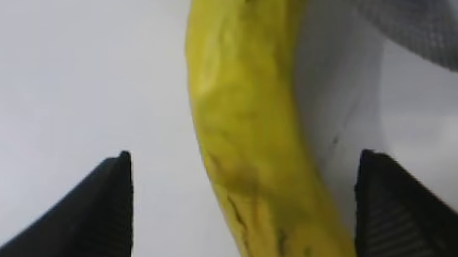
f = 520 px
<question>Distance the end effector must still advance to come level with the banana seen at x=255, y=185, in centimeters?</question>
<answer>1.9cm</answer>
